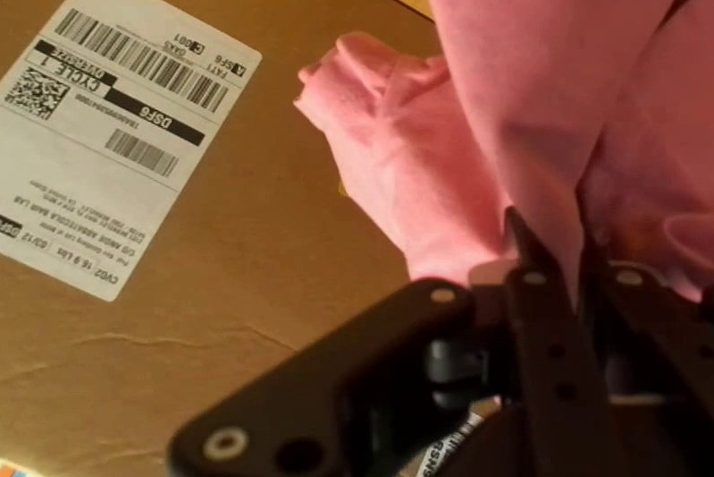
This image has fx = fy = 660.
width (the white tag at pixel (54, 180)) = 10.1 centimeters.
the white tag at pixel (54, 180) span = 15.2 centimeters.
